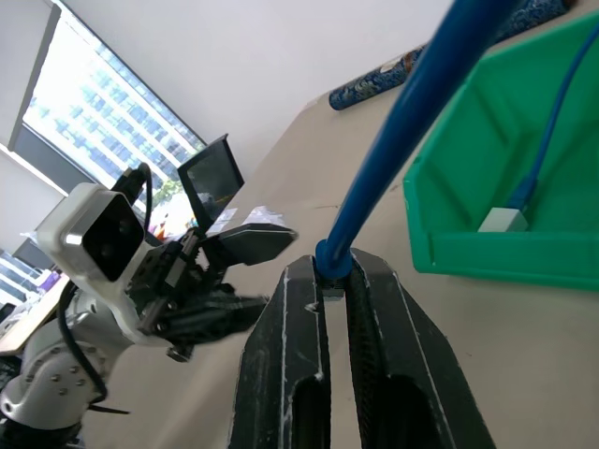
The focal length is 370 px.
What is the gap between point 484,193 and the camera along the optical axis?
264mm

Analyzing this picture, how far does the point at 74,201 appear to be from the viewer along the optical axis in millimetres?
203

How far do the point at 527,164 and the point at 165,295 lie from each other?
0.889ft

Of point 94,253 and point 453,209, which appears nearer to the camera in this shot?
point 94,253

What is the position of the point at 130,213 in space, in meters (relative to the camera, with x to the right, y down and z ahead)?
(-0.102, -0.007, 0.224)

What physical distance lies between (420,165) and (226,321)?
6.11 inches

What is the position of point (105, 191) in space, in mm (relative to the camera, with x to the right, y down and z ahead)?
(-113, -20, 215)

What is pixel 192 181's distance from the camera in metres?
1.187

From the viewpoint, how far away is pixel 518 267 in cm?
20.0

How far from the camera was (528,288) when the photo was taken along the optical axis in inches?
8.37

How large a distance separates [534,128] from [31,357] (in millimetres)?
406

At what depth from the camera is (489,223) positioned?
23.8 centimetres

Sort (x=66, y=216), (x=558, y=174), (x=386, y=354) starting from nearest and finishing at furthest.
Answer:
(x=386, y=354) → (x=66, y=216) → (x=558, y=174)

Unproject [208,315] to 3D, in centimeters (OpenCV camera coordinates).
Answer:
(-5.1, 5.2, 21.2)

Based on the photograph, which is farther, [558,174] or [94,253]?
[558,174]

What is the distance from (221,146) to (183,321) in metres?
0.911

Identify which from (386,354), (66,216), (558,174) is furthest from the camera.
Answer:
(558,174)

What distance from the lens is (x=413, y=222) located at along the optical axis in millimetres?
237

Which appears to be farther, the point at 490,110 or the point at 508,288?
the point at 490,110

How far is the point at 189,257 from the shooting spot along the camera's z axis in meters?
0.236

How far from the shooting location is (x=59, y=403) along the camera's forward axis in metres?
0.255

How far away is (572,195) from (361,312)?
23.1 centimetres

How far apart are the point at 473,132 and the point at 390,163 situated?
0.791ft
